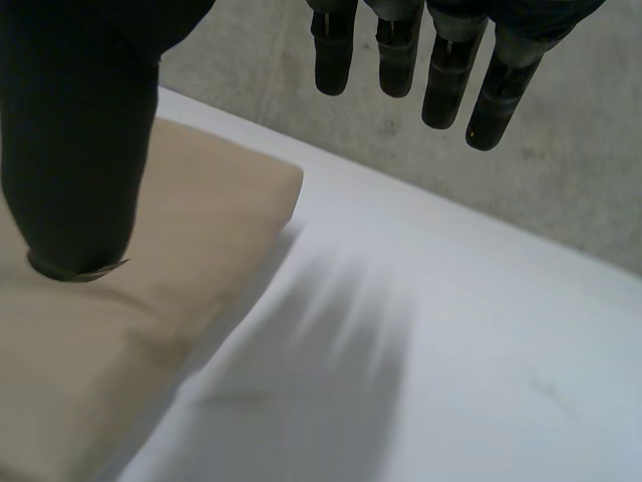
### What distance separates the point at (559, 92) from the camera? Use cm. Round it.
53 centimetres

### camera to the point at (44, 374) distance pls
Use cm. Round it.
17 centimetres

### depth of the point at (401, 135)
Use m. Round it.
0.61 metres

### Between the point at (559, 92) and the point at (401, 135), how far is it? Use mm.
216 millimetres

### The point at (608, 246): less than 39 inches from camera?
Yes

